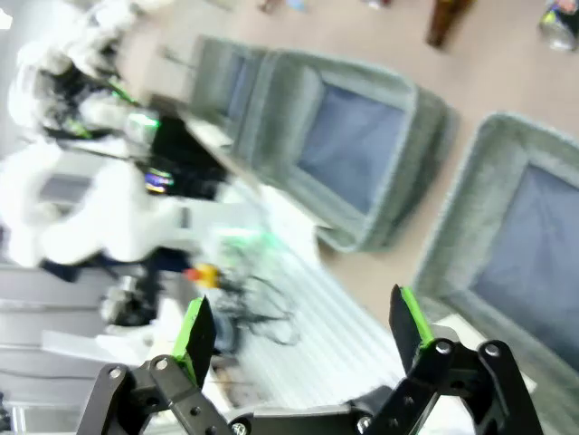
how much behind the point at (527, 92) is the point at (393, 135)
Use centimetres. 14 cm
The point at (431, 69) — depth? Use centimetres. 41 cm
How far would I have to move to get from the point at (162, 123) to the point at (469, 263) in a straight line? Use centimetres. 181 cm
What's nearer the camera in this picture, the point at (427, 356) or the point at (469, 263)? the point at (427, 356)
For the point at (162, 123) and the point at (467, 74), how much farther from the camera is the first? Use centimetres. 139 cm
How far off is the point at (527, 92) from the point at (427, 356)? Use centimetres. 37 cm
